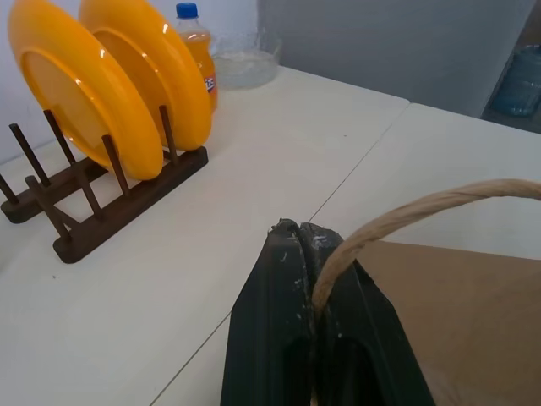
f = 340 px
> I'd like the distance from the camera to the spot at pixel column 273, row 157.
~45.1 centimetres
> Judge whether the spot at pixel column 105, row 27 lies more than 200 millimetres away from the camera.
yes
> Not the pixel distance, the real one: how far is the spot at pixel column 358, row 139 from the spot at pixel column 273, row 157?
~13.4 centimetres
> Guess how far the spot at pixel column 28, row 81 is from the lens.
~33.0 centimetres
